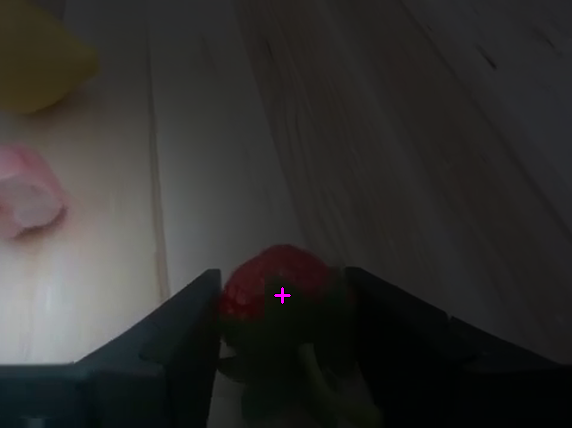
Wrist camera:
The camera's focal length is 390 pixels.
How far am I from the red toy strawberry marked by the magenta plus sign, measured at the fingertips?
0.9 inches.

